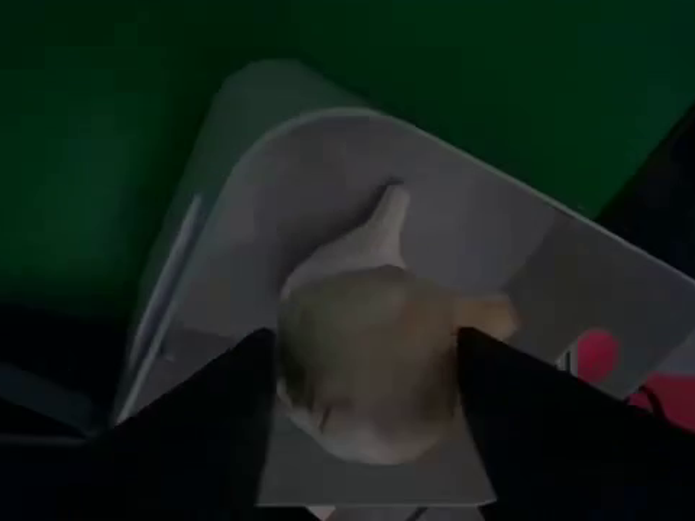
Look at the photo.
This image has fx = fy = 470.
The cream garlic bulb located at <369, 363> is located 0.010 m from the end effector's fingertips.
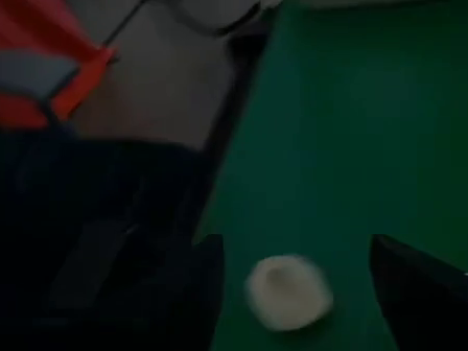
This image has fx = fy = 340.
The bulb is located 0.045 m from the end effector's fingertips.
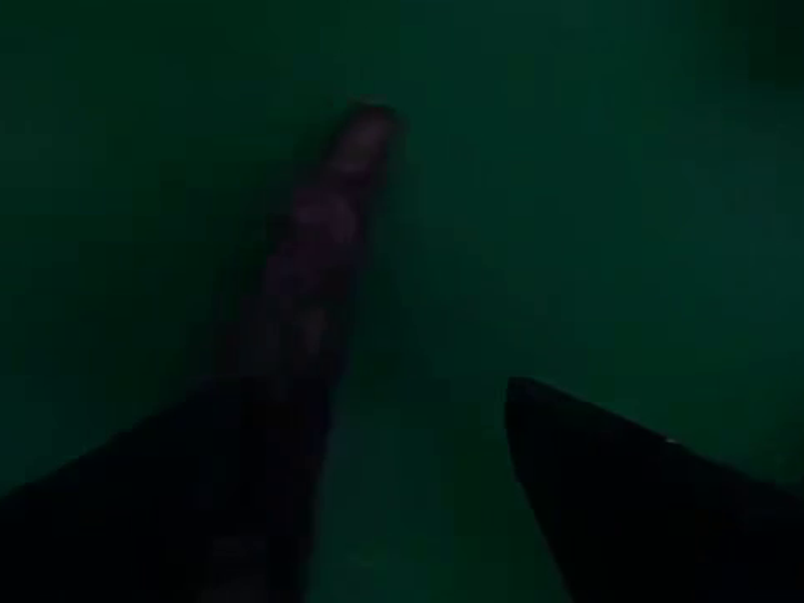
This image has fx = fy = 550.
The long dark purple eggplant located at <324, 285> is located 0.026 m from the end effector's fingertips.
